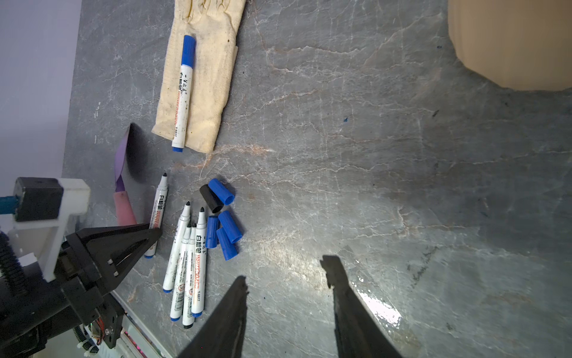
(1) Suppose the pink handle and the blue pen cap located at (x=225, y=195) swapped spots. In the image, which side of the pink handle would the blue pen cap located at (x=225, y=195) then be on: right or left?
Solution: Left
(2) Starting at the blue pen cap located at (x=225, y=195) in the picture, which horizontal direction leads toward the pink handle, left or right?
Solution: Left
